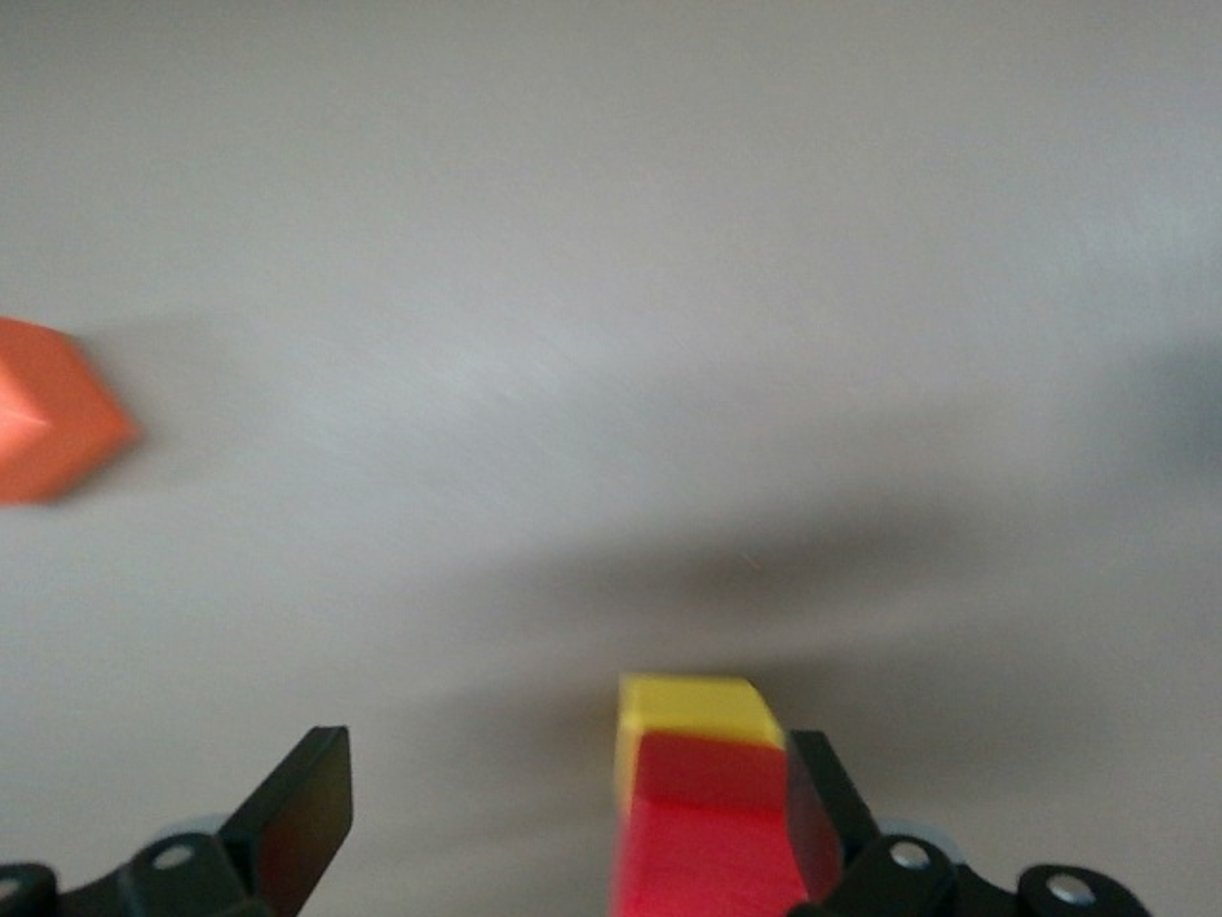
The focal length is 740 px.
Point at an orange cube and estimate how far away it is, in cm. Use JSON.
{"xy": [52, 409], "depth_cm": 24.4}
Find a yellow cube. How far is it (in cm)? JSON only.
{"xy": [697, 705], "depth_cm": 25.8}
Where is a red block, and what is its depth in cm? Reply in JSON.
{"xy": [705, 841], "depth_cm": 19.3}
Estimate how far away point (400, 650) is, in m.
0.280
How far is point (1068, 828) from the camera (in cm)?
28.3
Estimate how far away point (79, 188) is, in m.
0.275
